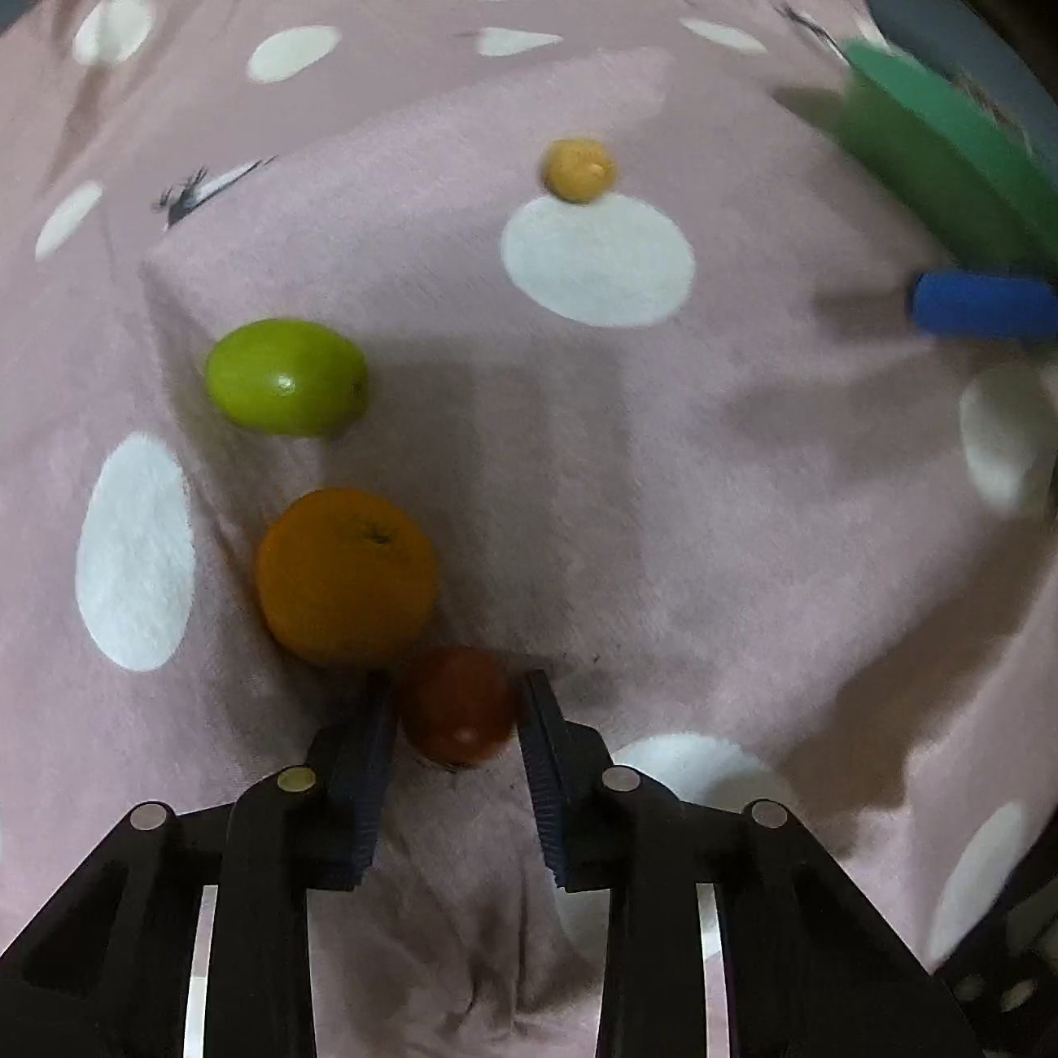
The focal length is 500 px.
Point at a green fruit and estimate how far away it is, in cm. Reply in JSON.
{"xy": [286, 388], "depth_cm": 12.1}
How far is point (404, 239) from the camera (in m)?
0.15
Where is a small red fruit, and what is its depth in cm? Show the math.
Position in the image: (456, 707)
Opposite edges: (444, 645), (471, 768)
Span in pixels = √((471 - 444)² + (768 - 645)²) = 126 px
Real span ≈ 2.8 cm
Distance = focal length · real span / span in pixels = 500 · 2.8 / 126 = 11.1 cm
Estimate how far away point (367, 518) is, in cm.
10.5
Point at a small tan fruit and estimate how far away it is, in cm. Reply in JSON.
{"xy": [576, 168], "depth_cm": 13.5}
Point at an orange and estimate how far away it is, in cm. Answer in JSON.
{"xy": [346, 577], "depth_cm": 9.8}
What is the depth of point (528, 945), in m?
0.09
